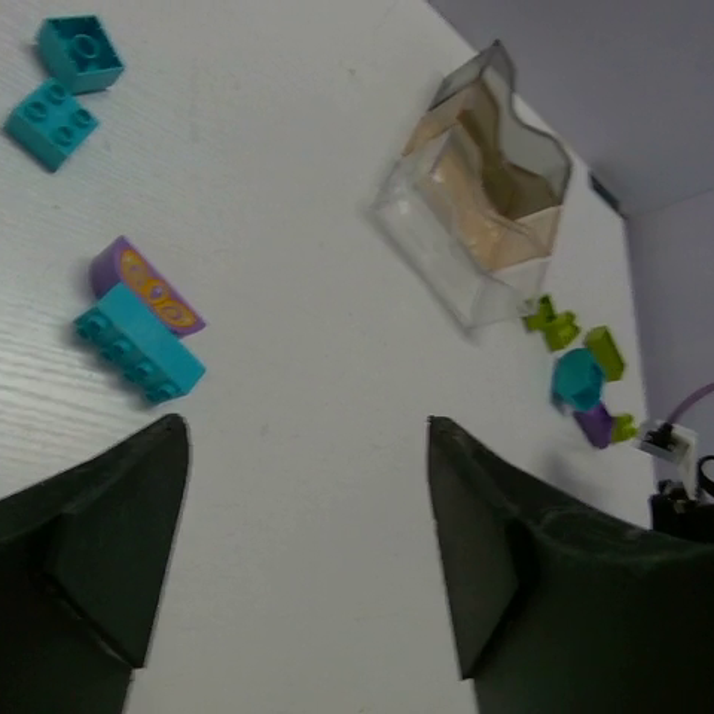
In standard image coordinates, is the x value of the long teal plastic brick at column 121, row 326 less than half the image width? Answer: yes
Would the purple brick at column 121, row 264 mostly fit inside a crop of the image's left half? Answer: yes
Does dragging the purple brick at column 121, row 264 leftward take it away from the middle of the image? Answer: yes
